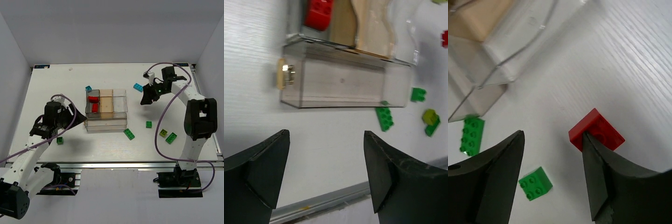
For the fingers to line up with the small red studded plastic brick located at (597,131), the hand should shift 0.035 m to the right.
